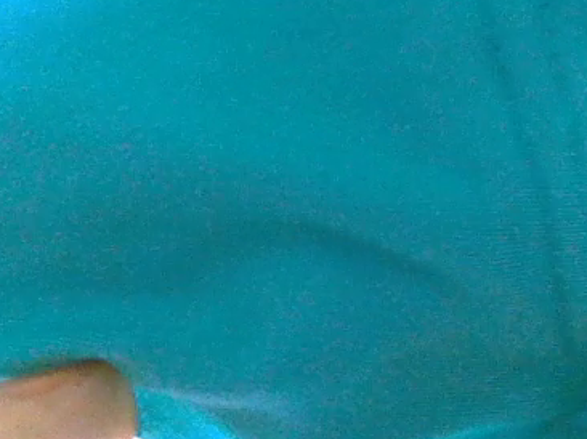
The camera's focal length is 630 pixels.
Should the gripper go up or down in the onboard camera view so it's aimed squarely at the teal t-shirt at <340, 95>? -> Up
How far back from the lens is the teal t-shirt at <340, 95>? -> 83mm
